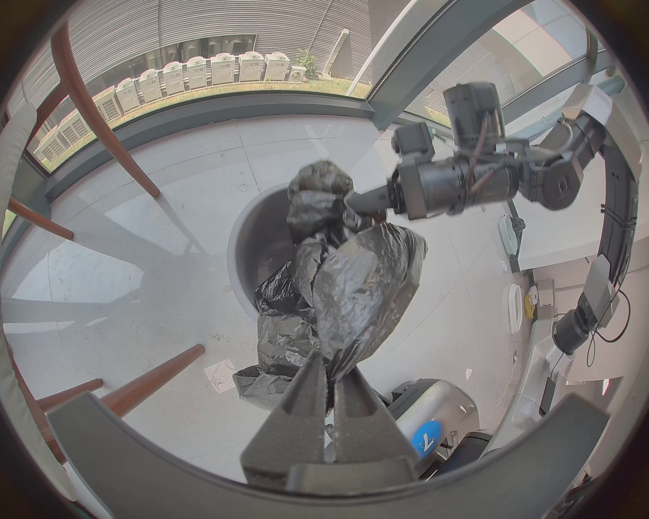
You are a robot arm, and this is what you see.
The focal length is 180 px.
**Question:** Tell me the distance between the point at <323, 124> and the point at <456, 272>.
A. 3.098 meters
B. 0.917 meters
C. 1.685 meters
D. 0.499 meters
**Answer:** B

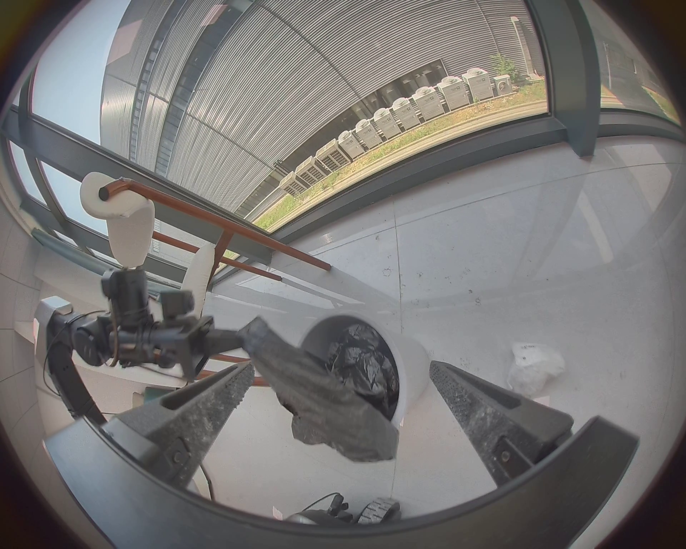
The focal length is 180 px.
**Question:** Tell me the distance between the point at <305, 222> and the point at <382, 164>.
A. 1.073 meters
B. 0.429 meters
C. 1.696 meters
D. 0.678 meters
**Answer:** B

